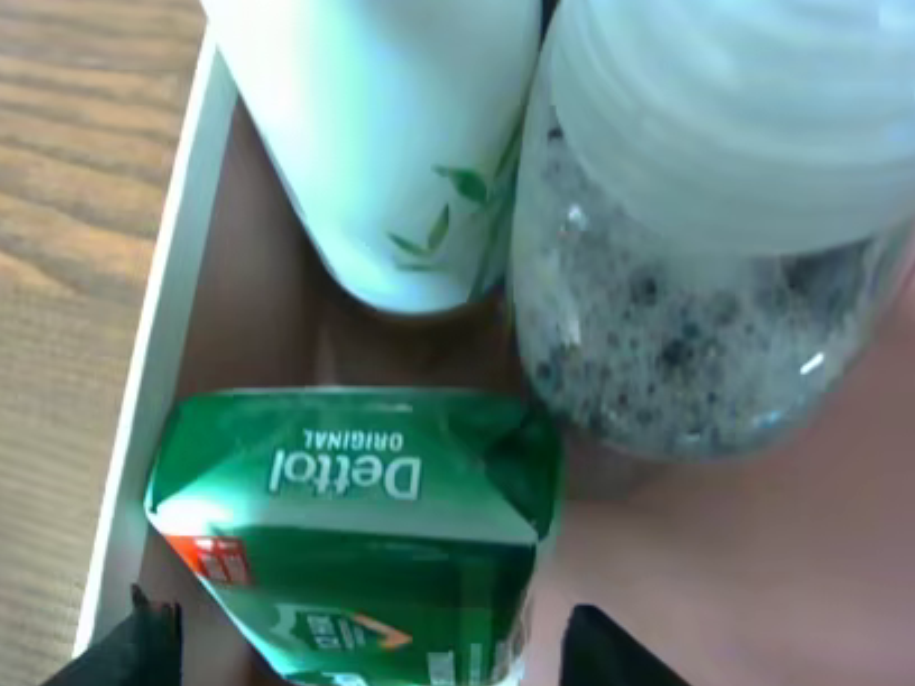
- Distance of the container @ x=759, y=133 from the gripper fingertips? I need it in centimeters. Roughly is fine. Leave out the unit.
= 7
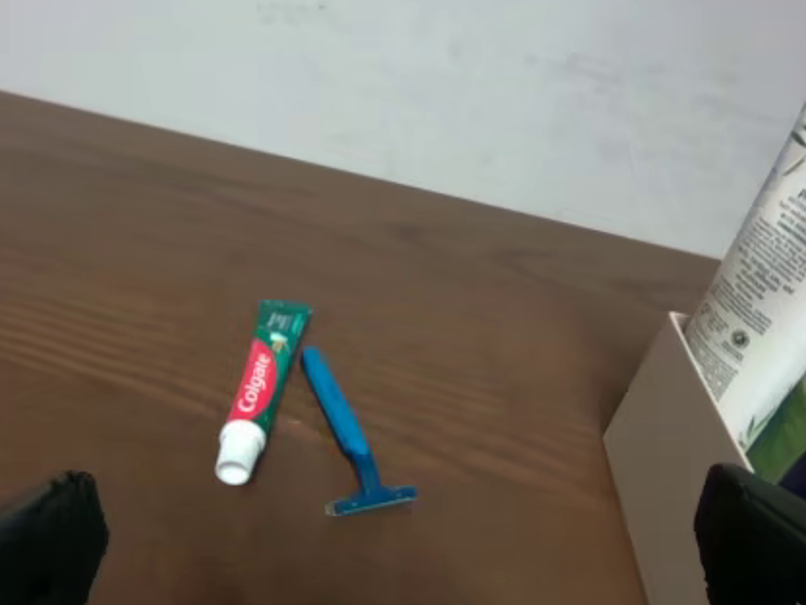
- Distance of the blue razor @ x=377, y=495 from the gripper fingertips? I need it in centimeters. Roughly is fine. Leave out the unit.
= 21
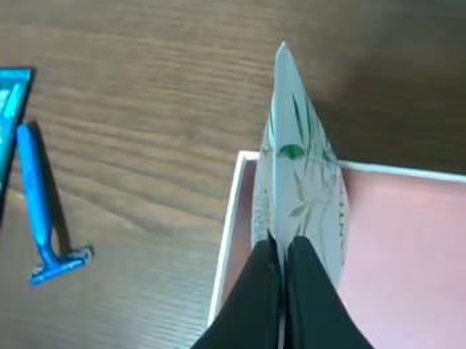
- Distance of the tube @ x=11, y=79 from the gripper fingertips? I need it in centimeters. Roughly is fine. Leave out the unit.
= 32
